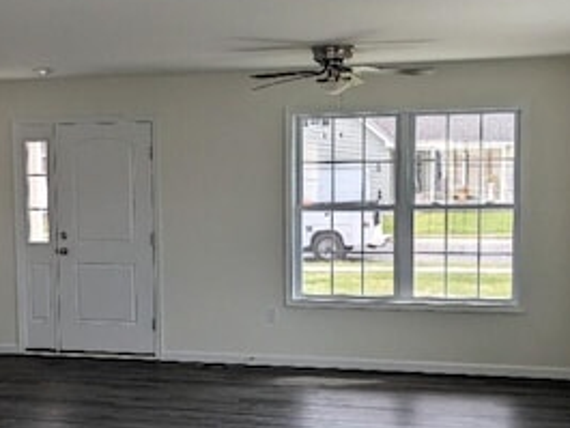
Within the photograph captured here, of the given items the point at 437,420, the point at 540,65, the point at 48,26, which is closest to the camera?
the point at 48,26

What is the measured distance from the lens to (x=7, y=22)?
5.29 metres

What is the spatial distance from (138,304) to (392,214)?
2.19 meters

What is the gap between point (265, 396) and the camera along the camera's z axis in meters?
7.17

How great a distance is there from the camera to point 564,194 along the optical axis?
7805mm

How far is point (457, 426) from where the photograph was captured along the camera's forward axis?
638 centimetres

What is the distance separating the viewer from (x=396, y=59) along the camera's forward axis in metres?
7.49

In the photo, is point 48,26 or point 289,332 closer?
point 48,26

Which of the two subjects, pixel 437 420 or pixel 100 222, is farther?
pixel 100 222

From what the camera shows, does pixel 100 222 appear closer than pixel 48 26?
No

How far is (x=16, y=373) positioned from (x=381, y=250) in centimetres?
300

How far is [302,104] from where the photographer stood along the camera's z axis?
8.20m

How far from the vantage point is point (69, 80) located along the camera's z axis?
8.56 meters

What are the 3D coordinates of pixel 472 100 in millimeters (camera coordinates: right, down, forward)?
(1344, -822, 7941)

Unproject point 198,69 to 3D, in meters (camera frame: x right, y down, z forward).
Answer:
(-0.65, -1.09, 7.97)

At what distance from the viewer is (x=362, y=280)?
8.28 m

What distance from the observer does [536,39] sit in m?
6.69

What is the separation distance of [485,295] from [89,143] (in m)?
3.36

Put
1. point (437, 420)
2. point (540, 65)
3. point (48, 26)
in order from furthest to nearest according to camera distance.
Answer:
point (540, 65), point (437, 420), point (48, 26)

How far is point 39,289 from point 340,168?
276 cm

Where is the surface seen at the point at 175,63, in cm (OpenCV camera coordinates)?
(-78, -106, 745)

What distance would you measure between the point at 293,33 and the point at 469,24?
944 millimetres

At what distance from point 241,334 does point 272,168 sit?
4.41 feet
